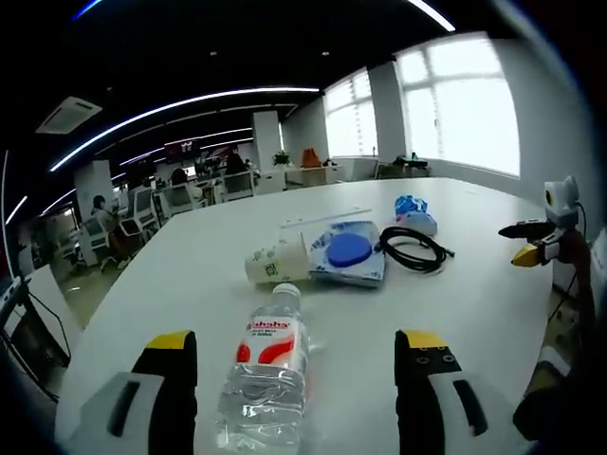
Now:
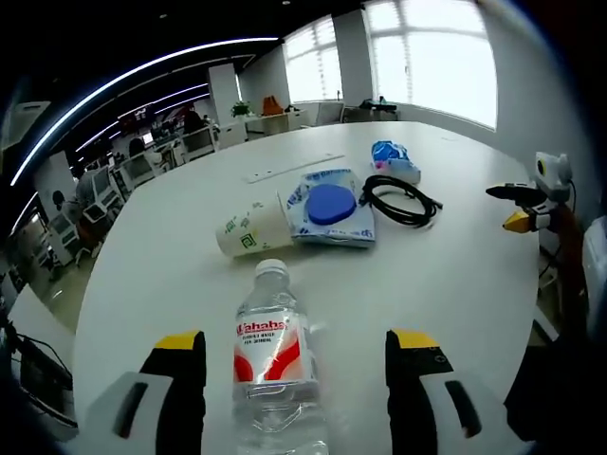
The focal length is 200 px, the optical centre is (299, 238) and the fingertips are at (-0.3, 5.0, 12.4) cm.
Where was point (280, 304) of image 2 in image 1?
[287, 313]
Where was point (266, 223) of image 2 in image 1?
[289, 257]
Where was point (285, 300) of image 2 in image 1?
[291, 311]
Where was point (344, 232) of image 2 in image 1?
[355, 273]
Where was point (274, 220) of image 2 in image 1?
[296, 255]
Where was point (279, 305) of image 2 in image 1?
[286, 314]
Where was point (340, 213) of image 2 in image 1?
[355, 257]
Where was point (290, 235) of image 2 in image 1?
[308, 270]
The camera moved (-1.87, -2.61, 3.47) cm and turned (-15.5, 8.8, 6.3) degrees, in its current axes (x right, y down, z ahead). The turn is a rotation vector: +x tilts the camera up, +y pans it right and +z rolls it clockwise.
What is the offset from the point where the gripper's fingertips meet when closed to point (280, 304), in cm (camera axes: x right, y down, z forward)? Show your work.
In image 1: (287, 313)
Lens distortion: small
With the camera's turn undone = (287, 313) rotated by (15.5, -8.8, -6.3) degrees = (262, 259)
Disparity in y = 259 - 304 = -45 px
Pixels from centre = 259 - 238 = 21 px
Depth = (focal length * move down - pixels from centre * move ahead) / disparity = (200 * (-2.61) - 21 * 3.47) / (-45) = (-522 - 72.87) / (-45) = -594.87 / (-45) = 13.2 cm
Right of the camera ~ -1.3 cm
Down from the camera ~ 4.6 cm
Offset = (right, down, depth) - fingertips = (-1.3, 4.6, 13.2) - (-0.3, 5.0, 12.4) = (-1.0, -0.4, 0.8) cm
Between the fingers? maybe
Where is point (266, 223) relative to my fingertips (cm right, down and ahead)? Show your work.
In image 1: (289, 257)
Lens distortion: small
With the camera's turn undone = (289, 257) rotated by (15.5, -8.8, -6.3) degrees = (257, 205)
Disparity in y = 205 - 223 = -18 px
Pixels from centre = 205 - 238 = -33 px
Depth = (focal length * move down - pixels from centre * move ahead) / disparity = (200 * (-2.61) - (-33) * 3.47) / (-18) = (-522 - (-114.51)) / (-18) = -407.49 / (-18) = 22.6 cm
Right of the camera = (x - centre x) * depth / focal length = (266 - 299) * 22.6 / 200 = -3.7 cm
Down from the camera = (y - centre y) * depth / focal length = (223 - 238) * 22.6 / 200 = -1.7 cm
Offset = (right, down, depth) - fingertips = (-3.7, -1.7, 22.6) - (-0.3, 5.0, 12.4) = (-3.4, -6.7, 10.2) cm
Between the fingers? no
